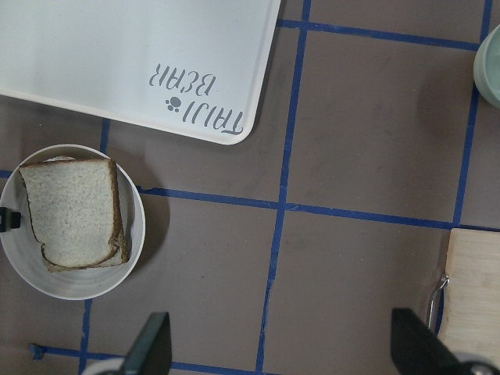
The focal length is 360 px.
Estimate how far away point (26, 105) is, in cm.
47.8
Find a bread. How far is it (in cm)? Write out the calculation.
Location: (73, 203)
Edge pixels: (66, 160), (82, 268)
Size in the image = sqrt((82 - 66)^2 + (268 - 160)^2) = 109 px
True size: about 13.8 cm
Distance from the camera = focal length * true size / size in the image = 360 * 13.8 / 109 = 45.6 cm
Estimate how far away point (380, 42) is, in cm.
47.3
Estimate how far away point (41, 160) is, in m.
0.467
